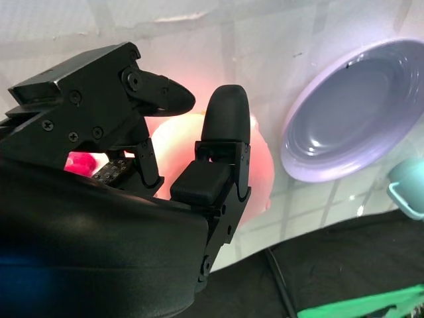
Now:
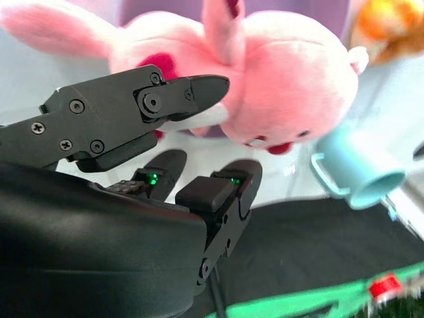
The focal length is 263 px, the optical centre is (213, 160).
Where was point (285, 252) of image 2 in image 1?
[343, 260]
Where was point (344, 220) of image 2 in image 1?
[396, 228]
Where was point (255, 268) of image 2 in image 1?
[318, 276]
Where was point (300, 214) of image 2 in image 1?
[353, 224]
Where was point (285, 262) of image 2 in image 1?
[344, 269]
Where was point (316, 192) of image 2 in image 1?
[380, 208]
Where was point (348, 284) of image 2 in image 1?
[408, 288]
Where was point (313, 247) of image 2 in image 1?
[369, 254]
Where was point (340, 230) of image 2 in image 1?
[393, 237]
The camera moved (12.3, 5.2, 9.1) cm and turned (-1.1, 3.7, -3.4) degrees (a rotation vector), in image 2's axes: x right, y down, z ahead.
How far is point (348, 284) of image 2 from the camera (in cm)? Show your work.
Match in image 1: (408, 288)
Lens distortion: small
With the camera's turn undone = (408, 288) rotated by (1.1, -3.7, 3.4) degrees = (374, 287)
Disparity in x = 374 − 348 = 26 px
Pixels from centre = 374 − 213 = 161 px
Depth = (focal length × move right − pixels from centre × move ahead) / disparity = (263 × 12.3 − 161 × 9.1) / 26 = (3234.9 − 1465.1) / 26 = 1769.8 / 26 = 68.1 cm
